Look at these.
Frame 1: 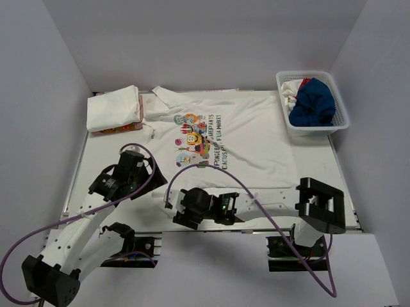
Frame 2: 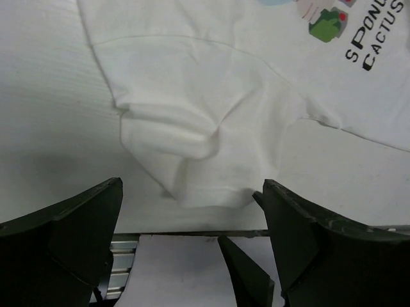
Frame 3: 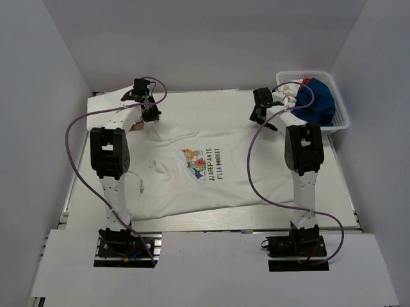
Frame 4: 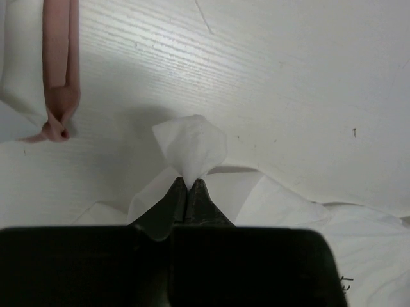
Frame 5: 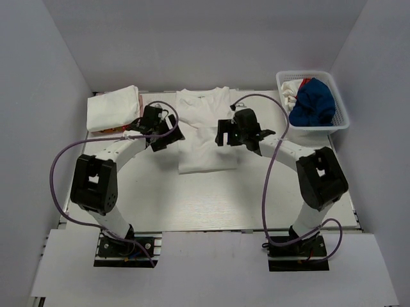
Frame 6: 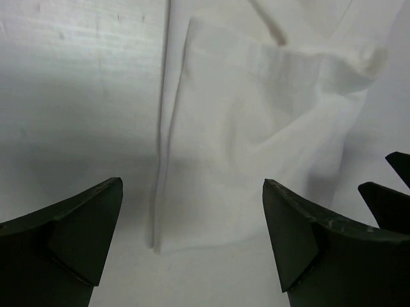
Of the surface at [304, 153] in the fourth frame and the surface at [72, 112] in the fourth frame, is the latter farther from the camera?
Nope.
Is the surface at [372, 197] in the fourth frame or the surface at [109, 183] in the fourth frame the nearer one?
The surface at [109, 183] in the fourth frame.
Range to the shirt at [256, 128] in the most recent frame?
264 mm.
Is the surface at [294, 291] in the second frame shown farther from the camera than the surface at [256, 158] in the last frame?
Nope.
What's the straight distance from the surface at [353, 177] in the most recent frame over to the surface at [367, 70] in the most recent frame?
154 mm.
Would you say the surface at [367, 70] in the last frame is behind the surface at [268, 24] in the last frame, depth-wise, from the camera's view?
Yep.
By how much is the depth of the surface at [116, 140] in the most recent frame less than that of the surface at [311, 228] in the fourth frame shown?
62 mm.
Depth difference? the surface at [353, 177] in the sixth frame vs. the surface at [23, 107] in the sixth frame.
204 mm.
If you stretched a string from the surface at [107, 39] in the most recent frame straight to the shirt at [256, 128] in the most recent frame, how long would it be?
161 mm.
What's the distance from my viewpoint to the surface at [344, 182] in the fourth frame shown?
263 mm.
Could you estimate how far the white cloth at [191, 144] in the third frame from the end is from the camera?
153 mm.
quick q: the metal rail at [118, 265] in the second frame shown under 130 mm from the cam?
Nope.
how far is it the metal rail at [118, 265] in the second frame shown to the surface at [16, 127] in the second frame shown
188 mm.
